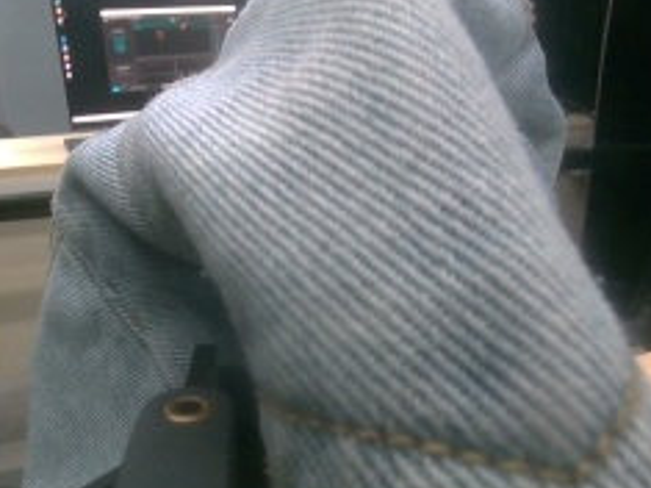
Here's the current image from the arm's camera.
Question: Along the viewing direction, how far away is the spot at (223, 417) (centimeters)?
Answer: roughly 8.0 centimeters

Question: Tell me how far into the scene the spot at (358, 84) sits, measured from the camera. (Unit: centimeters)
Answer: roughly 6.6 centimeters

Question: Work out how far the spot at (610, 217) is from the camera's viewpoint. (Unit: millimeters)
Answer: roughly 1570 millimeters

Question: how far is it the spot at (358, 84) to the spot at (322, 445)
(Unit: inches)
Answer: roughly 1.5 inches

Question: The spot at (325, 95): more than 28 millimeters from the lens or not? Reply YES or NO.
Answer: YES

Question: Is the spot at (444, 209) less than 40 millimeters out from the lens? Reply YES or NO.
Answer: NO

